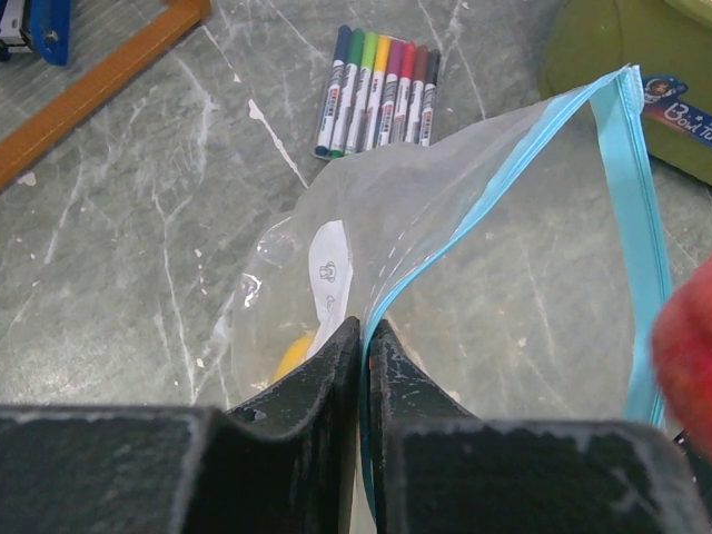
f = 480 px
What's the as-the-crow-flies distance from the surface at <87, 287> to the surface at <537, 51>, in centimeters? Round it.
About 47 centimeters.
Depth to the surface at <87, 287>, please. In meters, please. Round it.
About 0.35 meters.
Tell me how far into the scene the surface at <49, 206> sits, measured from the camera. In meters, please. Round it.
About 0.36 meters.
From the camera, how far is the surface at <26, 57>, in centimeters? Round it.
About 40 centimeters.
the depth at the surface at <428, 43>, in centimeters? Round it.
About 47 centimeters.
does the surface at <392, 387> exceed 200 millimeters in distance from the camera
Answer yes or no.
No.
